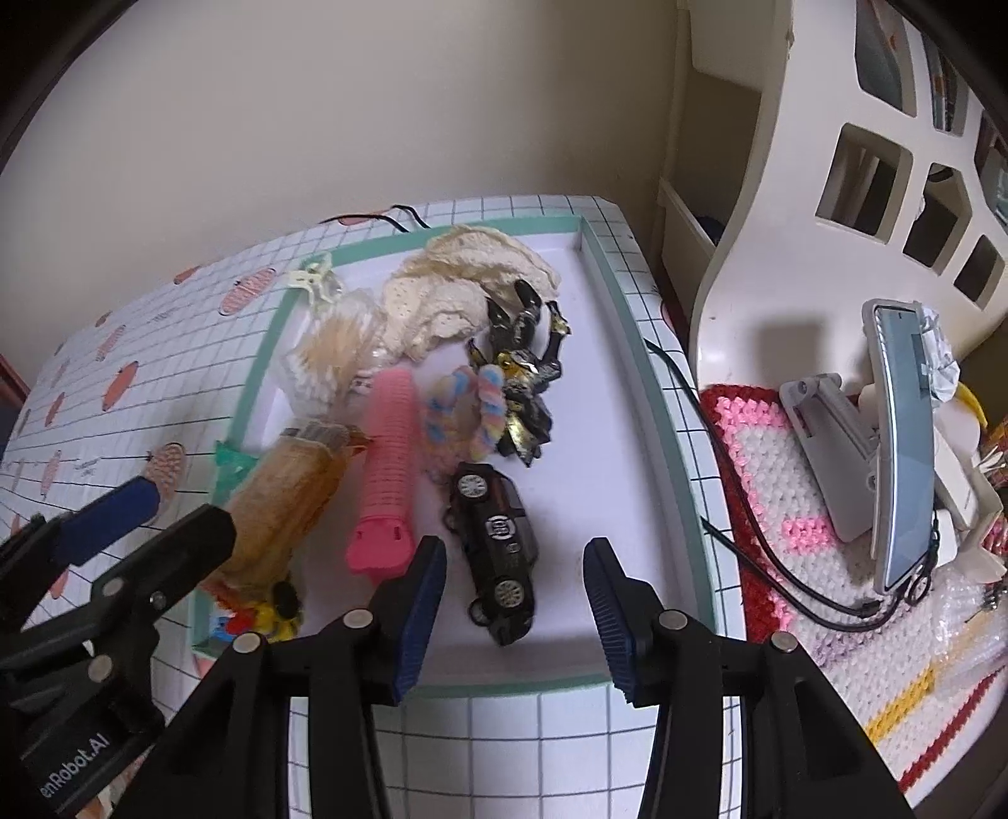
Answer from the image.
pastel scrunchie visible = Y
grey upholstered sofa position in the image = no grey upholstered sofa in view
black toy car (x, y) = (498, 542)
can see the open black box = N
